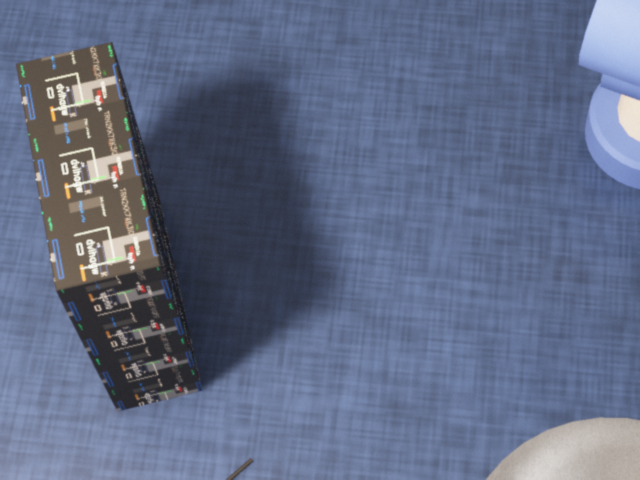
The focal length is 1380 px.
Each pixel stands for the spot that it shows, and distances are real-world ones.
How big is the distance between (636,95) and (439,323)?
0.713 ft

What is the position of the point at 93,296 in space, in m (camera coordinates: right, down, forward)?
(-0.136, 0.034, 0.829)

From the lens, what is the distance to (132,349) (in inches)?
35.82

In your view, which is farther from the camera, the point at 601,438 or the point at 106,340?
the point at 601,438

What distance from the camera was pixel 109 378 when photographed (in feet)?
3.091

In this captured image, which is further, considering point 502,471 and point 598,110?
point 598,110

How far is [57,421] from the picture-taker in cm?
99.7

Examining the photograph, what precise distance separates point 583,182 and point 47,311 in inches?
16.60

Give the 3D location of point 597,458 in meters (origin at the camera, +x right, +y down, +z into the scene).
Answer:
(0.192, 0.152, 0.957)

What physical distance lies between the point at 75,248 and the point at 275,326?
9.38 inches

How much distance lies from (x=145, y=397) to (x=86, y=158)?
0.214m

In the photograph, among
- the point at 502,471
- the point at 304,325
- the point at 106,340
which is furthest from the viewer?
the point at 304,325

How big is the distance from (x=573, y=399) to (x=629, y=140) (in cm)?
20.4

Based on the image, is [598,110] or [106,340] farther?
[598,110]

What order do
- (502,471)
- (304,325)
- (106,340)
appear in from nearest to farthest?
(106,340)
(502,471)
(304,325)

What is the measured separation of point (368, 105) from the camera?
3.633ft

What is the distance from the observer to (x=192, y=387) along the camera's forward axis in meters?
0.992

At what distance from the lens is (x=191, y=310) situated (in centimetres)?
103.2

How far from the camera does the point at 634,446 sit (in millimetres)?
957

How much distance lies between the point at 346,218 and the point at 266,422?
0.572 ft

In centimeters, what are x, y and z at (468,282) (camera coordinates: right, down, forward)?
(11.1, 3.2, 103.3)

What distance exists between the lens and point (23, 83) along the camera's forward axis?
2.878 ft

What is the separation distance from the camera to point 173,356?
0.936 m
